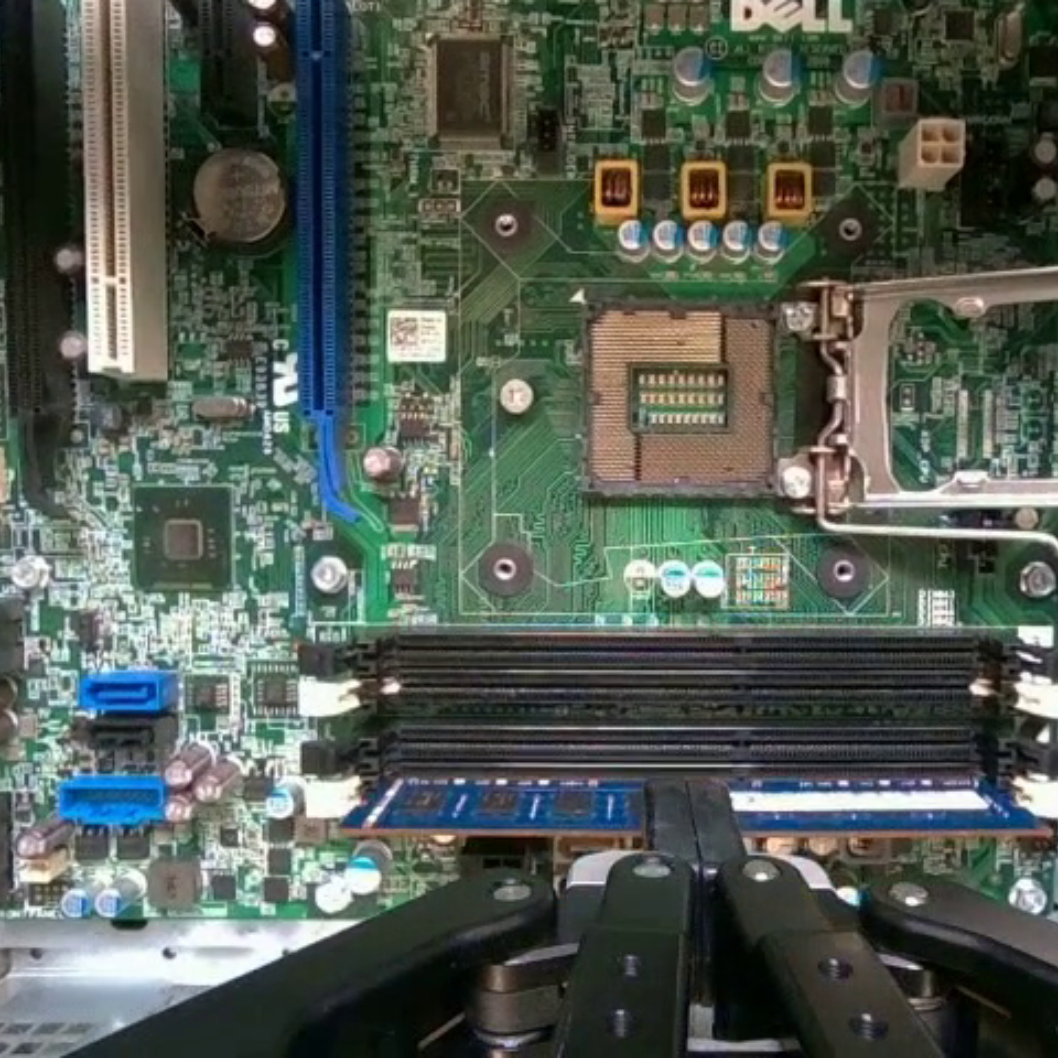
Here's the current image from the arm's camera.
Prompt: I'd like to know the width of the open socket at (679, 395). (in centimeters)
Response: I'd say 4.0 cm.

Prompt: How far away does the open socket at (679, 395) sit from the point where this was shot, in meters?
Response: That's 0.191 m.

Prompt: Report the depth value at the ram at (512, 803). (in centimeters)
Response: About 17.6 cm.

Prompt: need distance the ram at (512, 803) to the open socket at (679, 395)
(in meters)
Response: I'd say 0.093 m.

